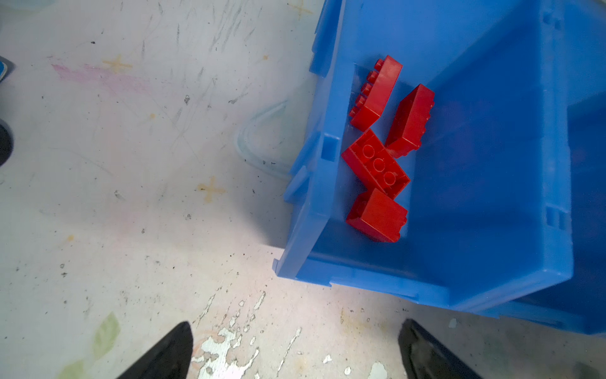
What move in the plane normal to the approach direction makes the tool tip face the blue bin at (492, 164) head-on, in centimeters?
The offset is 15.0 cm right and 4.0 cm up.
